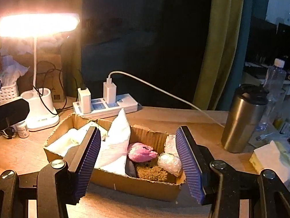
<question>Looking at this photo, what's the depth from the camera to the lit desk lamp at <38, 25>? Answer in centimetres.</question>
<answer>26.1 centimetres</answer>
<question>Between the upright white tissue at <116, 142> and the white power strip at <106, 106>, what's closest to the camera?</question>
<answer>The upright white tissue</answer>
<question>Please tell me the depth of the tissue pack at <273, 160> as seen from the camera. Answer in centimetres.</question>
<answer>27.7 centimetres</answer>
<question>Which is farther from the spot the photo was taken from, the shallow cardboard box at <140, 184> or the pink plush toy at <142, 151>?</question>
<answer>The pink plush toy</answer>
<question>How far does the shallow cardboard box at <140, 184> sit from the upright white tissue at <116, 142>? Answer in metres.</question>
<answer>0.091 metres</answer>
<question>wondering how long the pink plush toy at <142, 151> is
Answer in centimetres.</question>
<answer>5.5 centimetres</answer>
